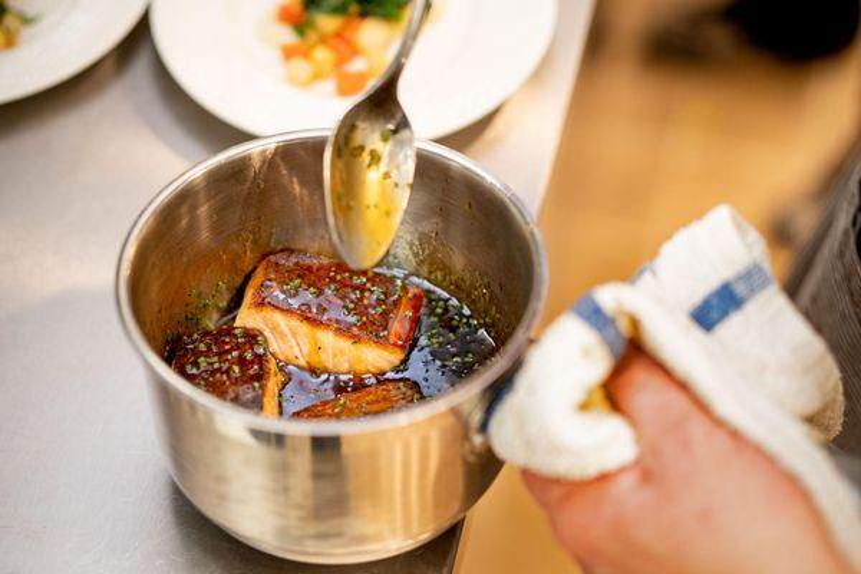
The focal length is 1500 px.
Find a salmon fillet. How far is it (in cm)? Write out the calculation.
Location: (330, 313)
Edges: (244, 296), (413, 332)
Size in the image = √((413 − 244)² + (332 − 296)²) = 173 px
Actual size ≈ 7.4 cm
Distance = focal length × actual size ÷ size in the image = 1500 × 7.4 ÷ 173 = 64.2 cm
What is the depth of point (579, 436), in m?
0.513
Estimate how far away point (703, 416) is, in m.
0.524
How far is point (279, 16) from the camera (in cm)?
86.9
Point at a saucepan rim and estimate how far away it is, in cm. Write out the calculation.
Location: (332, 426)
Edges: (116, 302), (538, 314)
Size in the image = √((538 − 116)² + (314 − 302)²) = 422 px
Actual size ≈ 14.6 cm
Distance = focal length × actual size ÷ size in the image = 1500 × 14.6 ÷ 422 = 51.9 cm
